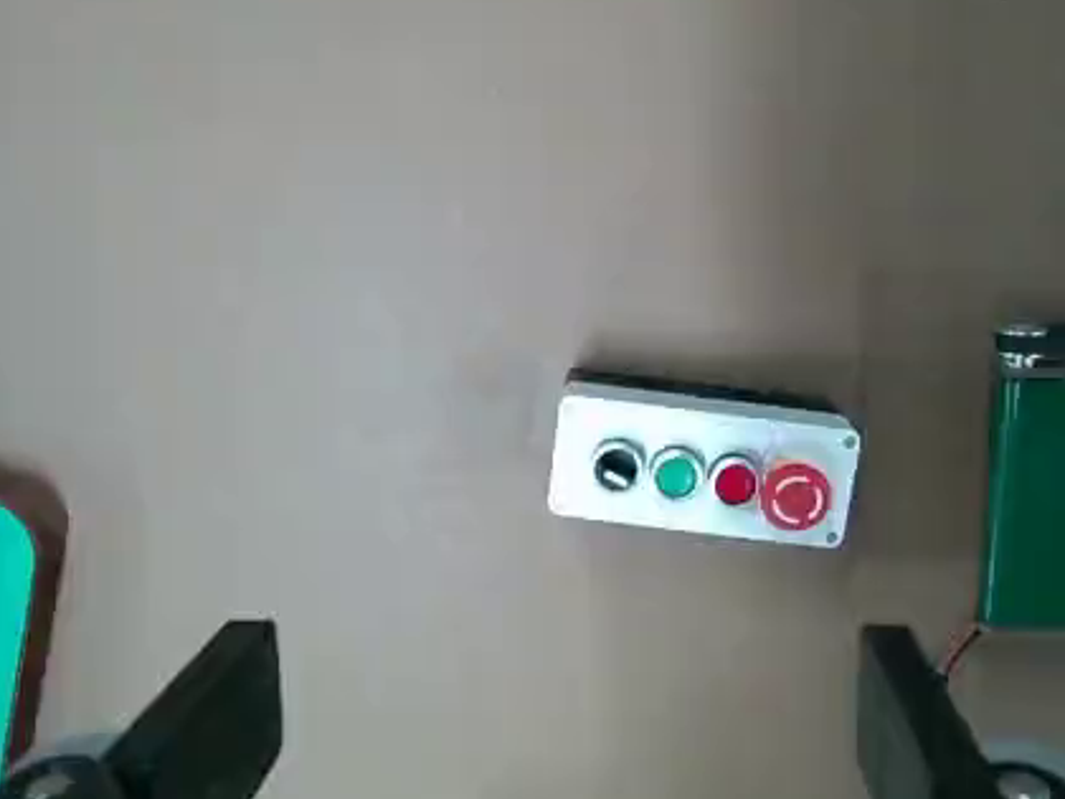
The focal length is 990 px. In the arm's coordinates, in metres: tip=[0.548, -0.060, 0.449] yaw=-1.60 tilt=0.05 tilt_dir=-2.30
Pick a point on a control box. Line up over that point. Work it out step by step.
Control box: pixel (670, 457)
Spot straight below the gripper: (601, 289)
Offset right in the image ≈ 0.037 m
Offset up in the image ≈ -0.085 m
Image right, in the arm's axes = (cos(yaw), sin(yaw)) = (cos(-1.60), sin(-1.60)) = (-0.029, -1.000)
Image up, in the arm's axes = (-sin(yaw), cos(yaw)) = (1.000, -0.029)
Move = offset right · image right + offset up · image up = 0.037 · (-0.029, -1.000) + (-0.085) · (1.000, -0.029) = (-0.086, -0.035) m
Goal = tip + move = (0.548, -0.060) + (-0.086, -0.035) = (0.462, -0.095) m
Length of the move = √((-0.086)² + (-0.035)²) = 0.093 m
Lined up to begin with (within 0.02 m)? 0.093 ≥ 0.02, so no
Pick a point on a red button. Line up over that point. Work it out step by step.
Red button: pixel (794, 498)
Spot straight below the gripper: (601, 289)
Offset right in the image ≈ 0.104 m
Offset up in the image ≈ -0.105 m
Image right, in the arm's axes = (cos(yaw), sin(yaw)) = (cos(-1.60), sin(-1.60)) = (-0.029, -1.000)
Image up, in the arm's axes = (-sin(yaw), cos(yaw)) = (1.000, -0.029)
Move = offset right · image right + offset up · image up = 0.104 · (-0.029, -1.000) + (-0.105) · (1.000, -0.029) = (-0.108, -0.101) m
Goal = tip + move = (0.548, -0.060) + (-0.108, -0.101) = (0.440, -0.161) m
Length of the move = √((-0.108)² + (-0.101)²) = 0.148 m
Lined up to begin with (within 0.02 m)? 0.148 ≥ 0.02, so no
